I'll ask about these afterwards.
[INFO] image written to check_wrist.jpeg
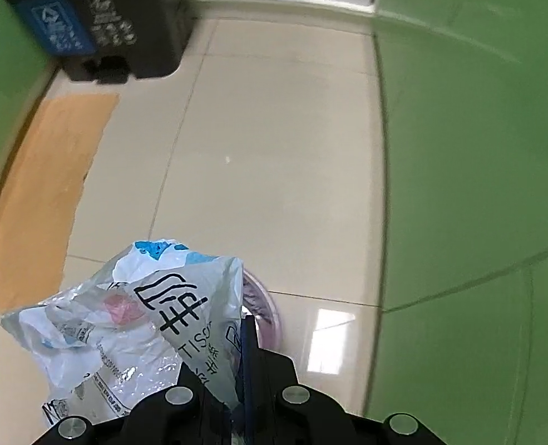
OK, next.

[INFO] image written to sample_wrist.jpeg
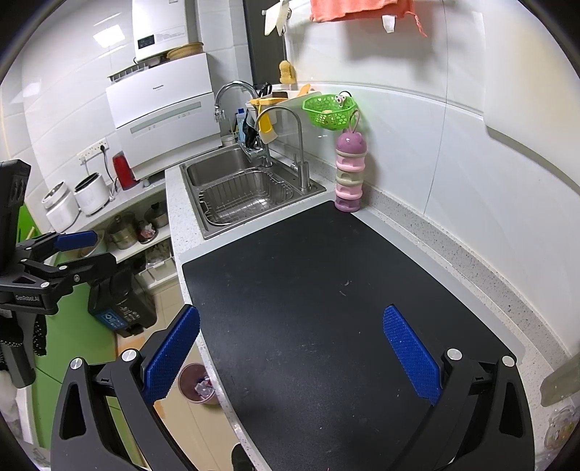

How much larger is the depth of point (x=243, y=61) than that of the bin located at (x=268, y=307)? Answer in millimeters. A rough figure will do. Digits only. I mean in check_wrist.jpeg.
400
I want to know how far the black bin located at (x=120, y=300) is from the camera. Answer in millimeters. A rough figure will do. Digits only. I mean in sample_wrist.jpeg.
1012
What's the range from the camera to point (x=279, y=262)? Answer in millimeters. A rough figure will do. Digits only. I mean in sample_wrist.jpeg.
478
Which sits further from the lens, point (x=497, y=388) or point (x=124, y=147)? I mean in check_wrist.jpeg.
point (x=124, y=147)
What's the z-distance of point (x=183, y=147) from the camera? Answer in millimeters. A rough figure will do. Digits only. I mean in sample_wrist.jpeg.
1023
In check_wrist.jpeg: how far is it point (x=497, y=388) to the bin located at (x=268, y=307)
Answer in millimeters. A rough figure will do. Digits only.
287
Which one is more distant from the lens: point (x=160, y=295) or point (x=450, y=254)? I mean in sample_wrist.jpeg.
point (x=160, y=295)
